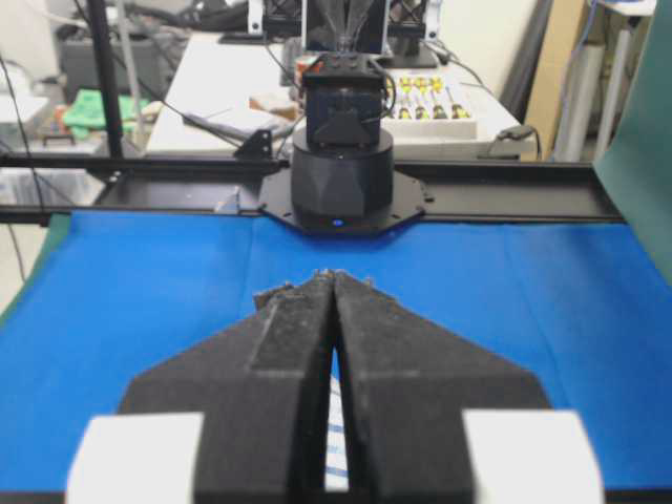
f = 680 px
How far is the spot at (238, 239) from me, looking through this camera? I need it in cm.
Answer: The spot at (238, 239) sits about 75 cm away.
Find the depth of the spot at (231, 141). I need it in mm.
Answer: It's roughly 1064 mm from the lens.
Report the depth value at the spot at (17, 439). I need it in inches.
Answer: The spot at (17, 439) sits about 19 in away.
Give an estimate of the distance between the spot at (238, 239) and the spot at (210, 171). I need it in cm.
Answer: My estimate is 20 cm.
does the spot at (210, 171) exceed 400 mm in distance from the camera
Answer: yes
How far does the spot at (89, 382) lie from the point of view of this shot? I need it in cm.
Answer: Maybe 54 cm.
